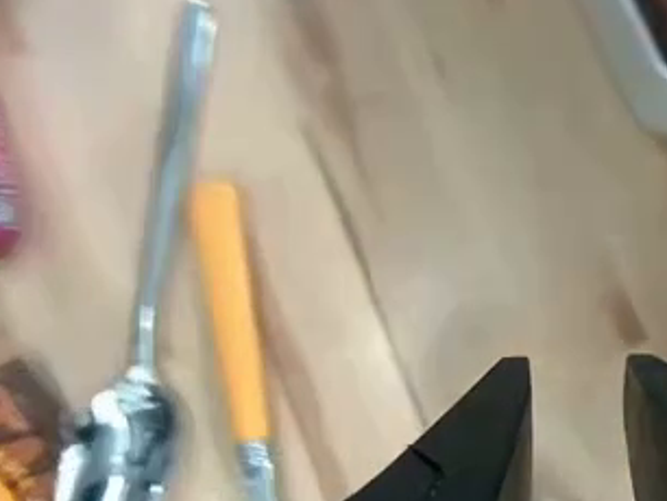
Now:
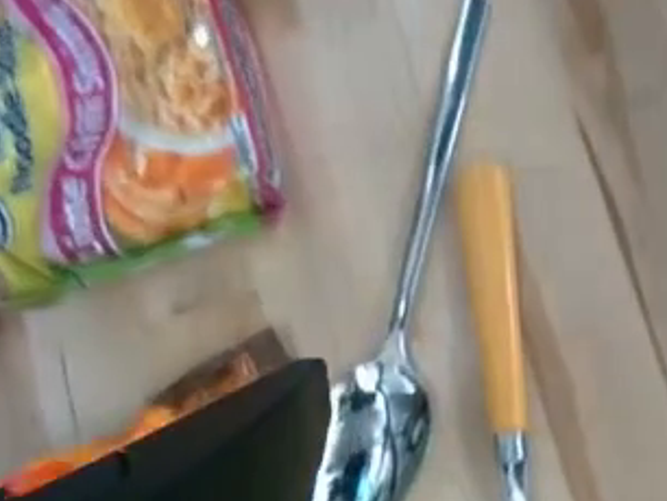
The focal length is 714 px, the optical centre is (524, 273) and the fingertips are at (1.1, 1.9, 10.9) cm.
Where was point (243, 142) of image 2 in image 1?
out of view
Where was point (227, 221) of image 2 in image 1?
out of view
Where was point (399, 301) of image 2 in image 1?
[140, 324]
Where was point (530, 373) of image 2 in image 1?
[273, 376]
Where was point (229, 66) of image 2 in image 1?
out of view
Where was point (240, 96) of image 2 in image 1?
out of view
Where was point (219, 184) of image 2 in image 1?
out of view
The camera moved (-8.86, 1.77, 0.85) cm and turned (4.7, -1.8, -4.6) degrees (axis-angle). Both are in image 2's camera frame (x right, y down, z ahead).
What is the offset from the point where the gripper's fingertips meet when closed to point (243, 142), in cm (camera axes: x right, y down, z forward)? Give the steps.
Match in image 1: out of view, so can't triangulate
Depth by eye ≈ 23.4 cm
Right of the camera = (x - centre x) * depth / focal length = (243 - 524) * 23.4 / 714 = -9.2 cm
Down from the camera = (y - centre y) * depth / focal length = (142 - 273) * 23.4 / 714 = -4.3 cm
From the fingertips = (right, down, depth) - fingertips = (-9.2, -4.3, 23.4) - (1.1, 1.9, 10.9) = (-10.3, -6.2, 12.5) cm
Is that point where the fingertips would close? no
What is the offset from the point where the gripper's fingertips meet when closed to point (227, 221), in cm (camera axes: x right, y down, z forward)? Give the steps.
Match in image 1: out of view, so can't triangulate
Depth by eye ≈ 23.8 cm
Right of the camera = (x - centre x) * depth / focal length = (227 - 524) * 23.8 / 714 = -9.9 cm
Down from the camera = (y - centre y) * depth / focal length = (221 - 273) * 23.8 / 714 = -1.7 cm
From the fingertips = (right, down, depth) - fingertips = (-9.9, -1.7, 23.8) - (1.1, 1.9, 10.9) = (-11.0, -3.6, 12.9) cm
Is that point where the fingertips would close? no
